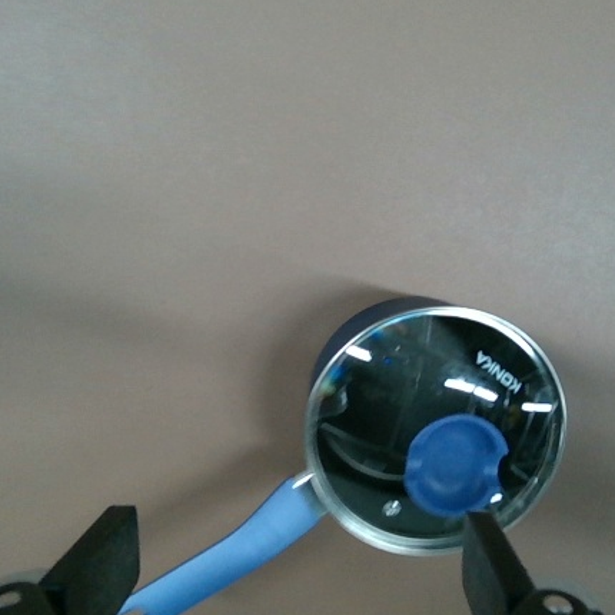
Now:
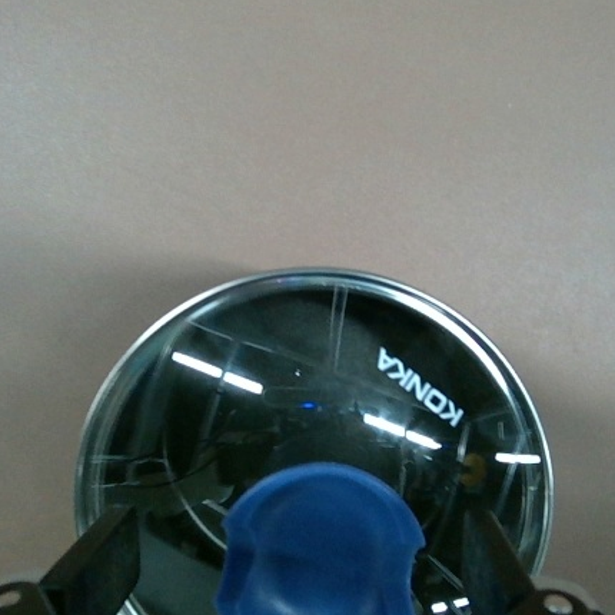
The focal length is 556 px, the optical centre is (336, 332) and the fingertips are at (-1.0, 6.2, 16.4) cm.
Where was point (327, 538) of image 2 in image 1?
[458, 450]
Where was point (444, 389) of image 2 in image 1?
[512, 372]
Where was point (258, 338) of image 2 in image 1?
[407, 345]
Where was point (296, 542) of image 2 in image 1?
[443, 453]
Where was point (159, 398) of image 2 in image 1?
[349, 382]
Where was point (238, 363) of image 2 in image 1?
[394, 360]
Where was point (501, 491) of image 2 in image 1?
[525, 427]
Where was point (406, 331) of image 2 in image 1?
[491, 342]
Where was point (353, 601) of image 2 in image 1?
[470, 480]
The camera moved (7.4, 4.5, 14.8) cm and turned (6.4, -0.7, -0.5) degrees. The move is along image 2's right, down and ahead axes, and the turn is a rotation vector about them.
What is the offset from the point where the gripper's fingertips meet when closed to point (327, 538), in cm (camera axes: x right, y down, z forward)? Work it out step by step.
Match in image 1: (458, 450)
Lens distortion: small
With the camera's turn undone = (458, 450) rotated by (-6.4, 0.7, 0.5) degrees = (468, 518)
Shift in x = 468 - 327 = 141 px
Pixels from centre = 468 - 336 = 132 px
Depth = (focal length * move right - pixels from centre * move ahead) / shift = (556 * 7.4 - 132 * 14.8) / 141 = (4114.4 - 1953.6) / 141 = 2160.8 / 141 = 15.3 cm
Right of the camera = (x - centre x) * depth / focal length = (327 - 336) * 15.3 / 556 = -0.2 cm
Down from the camera = (y - centre y) * depth / focal length = (538 - 332) * 15.3 / 556 = 5.7 cm
Offset = (right, down, depth) - fingertips = (-0.2, 5.7, 15.3) - (-1.0, 6.2, 16.4) = (0.8, -0.5, -1.1) cm
Would closing now pinch that exact spot? yes
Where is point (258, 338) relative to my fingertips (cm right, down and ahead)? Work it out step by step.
Match in image 1: (407, 345)
Lens distortion: small
With the camera's turn undone = (407, 345) rotated by (-6.4, 0.7, 0.5) degrees = (414, 408)
Shift in x = 414 - 258 = 156 px
Pixels from centre = 414 - 336 = 78 px
Depth = (focal length * move right - pixels from centre * move ahead) / shift = (556 * 7.4 - 78 * 14.8) / 156 = (4114.4 - 1154.4) / 156 = 2960 / 156 = 19.0 cm
Right of the camera = (x - centre x) * depth / focal length = (258 - 336) * 19.0 / 556 = -2.7 cm
Down from the camera = (y - centre y) * depth / focal length = (338 - 332) * 19.0 / 556 = 0.2 cm
Offset = (right, down, depth) - fingertips = (-2.7, 0.2, 19.0) - (-1.0, 6.2, 16.4) = (-1.7, -6.0, 2.6) cm
Would closing now pinch that exact spot? no
